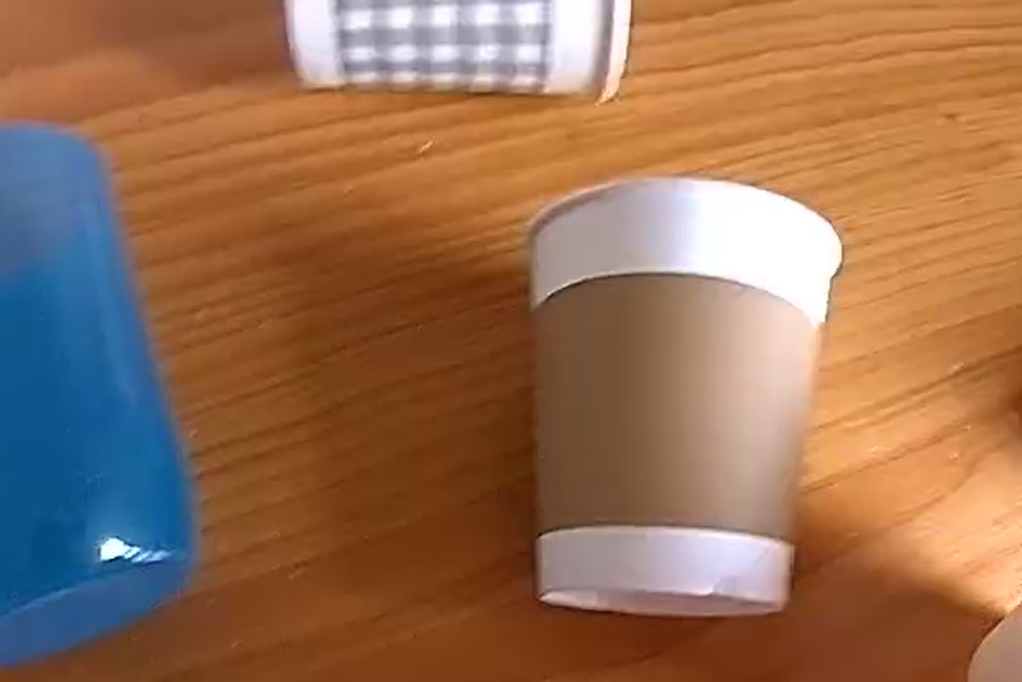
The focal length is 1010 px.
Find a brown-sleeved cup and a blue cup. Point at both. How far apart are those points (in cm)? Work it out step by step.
Brown-sleeved cup: pixel (674, 294), depth: about 19.7 cm
Blue cup: pixel (35, 495), depth: about 15.8 cm
Difference in the image plane: about 12.2 cm
Depth difference = 19.7 - 15.8 = 3.9 cm
Total distance = sqrt(difference in the image plane^2 + depth difference^2) = sqrt(12.2^2 + 3.9^2) = 12.8 cm
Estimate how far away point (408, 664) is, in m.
0.22
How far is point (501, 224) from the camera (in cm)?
26.5
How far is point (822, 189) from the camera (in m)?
0.30
